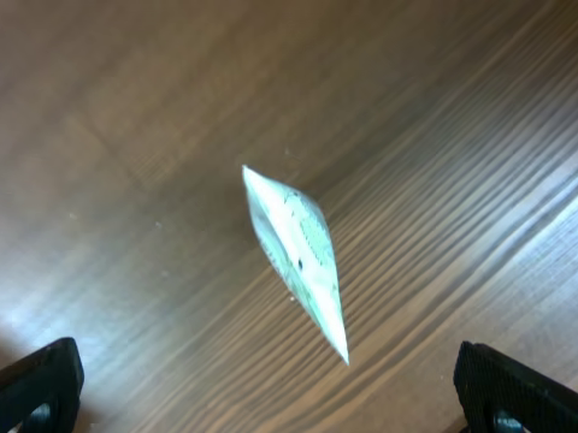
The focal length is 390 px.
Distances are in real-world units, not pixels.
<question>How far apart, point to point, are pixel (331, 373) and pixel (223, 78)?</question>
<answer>27.8 cm</answer>
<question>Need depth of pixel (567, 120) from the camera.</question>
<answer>33.7 cm</answer>
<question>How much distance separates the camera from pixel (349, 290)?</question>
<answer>34.7 cm</answer>
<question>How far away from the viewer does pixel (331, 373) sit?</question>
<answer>35.2 cm</answer>
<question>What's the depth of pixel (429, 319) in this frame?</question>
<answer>34.9 cm</answer>
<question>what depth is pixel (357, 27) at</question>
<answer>33.2 cm</answer>
